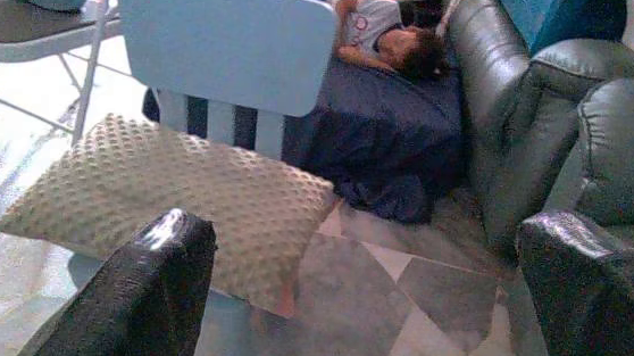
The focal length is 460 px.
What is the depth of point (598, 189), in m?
0.659
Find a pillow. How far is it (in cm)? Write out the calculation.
Pixel: (131, 170)
Edge pixels: (49, 168), (306, 244)
Size in the image = √((306 - 49)² + (244 - 168)²) = 268 px
Real size ≈ 40.3 cm
Depth = focal length × real size / size in the image = 460 × 40.3 / 268 = 69.2 cm
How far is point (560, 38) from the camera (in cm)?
99.5
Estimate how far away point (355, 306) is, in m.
1.031
